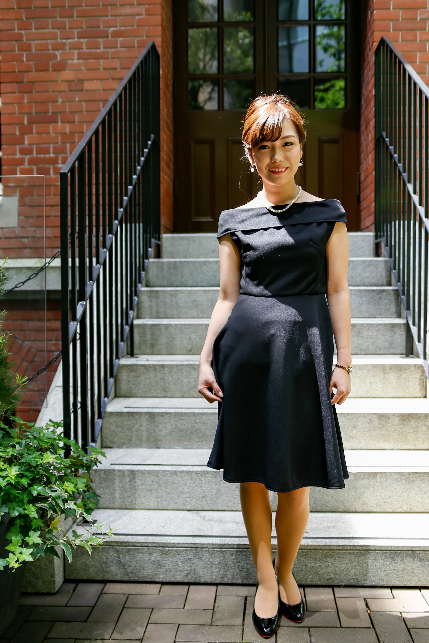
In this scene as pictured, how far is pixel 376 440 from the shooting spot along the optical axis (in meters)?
2.70

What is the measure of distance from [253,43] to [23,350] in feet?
10.8

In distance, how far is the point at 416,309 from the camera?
9.81ft

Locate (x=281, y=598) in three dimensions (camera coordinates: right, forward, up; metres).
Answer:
(0.23, 2.07, -0.97)

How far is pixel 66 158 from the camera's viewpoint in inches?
174

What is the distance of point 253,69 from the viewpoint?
4841mm

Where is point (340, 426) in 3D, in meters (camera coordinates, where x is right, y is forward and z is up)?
(0.58, 2.74, -0.49)

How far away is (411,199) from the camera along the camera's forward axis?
3085 millimetres

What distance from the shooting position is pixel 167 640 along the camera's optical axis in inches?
76.9

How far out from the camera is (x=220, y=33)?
4.84 m

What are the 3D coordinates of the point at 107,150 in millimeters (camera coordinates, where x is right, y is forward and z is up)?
(-634, 3551, 1012)

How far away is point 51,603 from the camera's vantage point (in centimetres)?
220

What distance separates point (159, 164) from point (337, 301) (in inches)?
104

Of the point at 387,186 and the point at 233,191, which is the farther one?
the point at 233,191

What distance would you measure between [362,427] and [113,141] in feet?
7.12

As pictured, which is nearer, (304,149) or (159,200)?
(159,200)

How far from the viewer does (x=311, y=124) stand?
15.8 ft

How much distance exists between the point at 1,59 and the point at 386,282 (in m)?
3.18

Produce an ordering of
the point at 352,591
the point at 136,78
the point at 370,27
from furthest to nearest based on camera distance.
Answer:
1. the point at 370,27
2. the point at 136,78
3. the point at 352,591

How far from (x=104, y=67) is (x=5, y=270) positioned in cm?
218

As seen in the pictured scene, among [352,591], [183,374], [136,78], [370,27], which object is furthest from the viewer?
[370,27]

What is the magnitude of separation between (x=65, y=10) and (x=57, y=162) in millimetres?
1070

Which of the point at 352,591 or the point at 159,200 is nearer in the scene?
the point at 352,591
